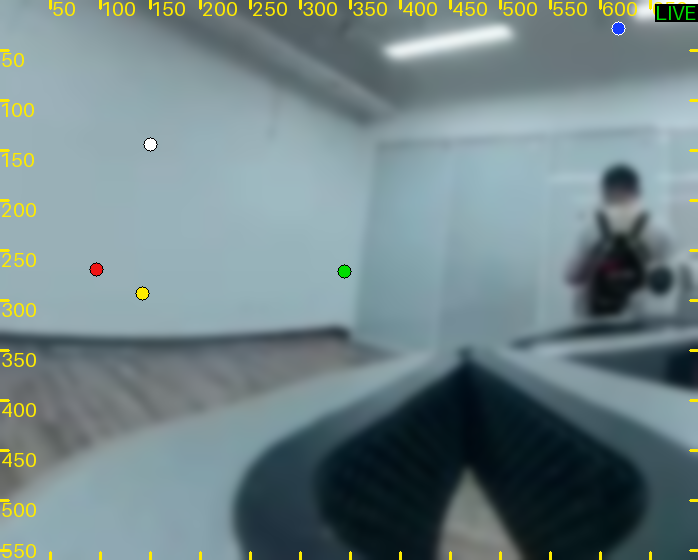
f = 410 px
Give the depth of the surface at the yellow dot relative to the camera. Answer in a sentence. The estimated depth of the surface at the yellow dot from the camera is 352 centimetres.
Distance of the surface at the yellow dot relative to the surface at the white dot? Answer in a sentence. The real-world distance between the surface at the white dot and the surface at the yellow dot is approximately 123 centimetres.
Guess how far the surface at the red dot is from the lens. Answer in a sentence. The camera sees the surface at the red dot at a depth of 321 centimetres.
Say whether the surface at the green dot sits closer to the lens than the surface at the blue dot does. No
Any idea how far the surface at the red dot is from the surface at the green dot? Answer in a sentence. Measured point to point, the surface at the red dot and the surface at the green dot are 271 centimetres apart.
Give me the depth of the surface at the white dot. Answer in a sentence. As far as I can tell, the surface at the white dot is 329 centimetres from the camera.
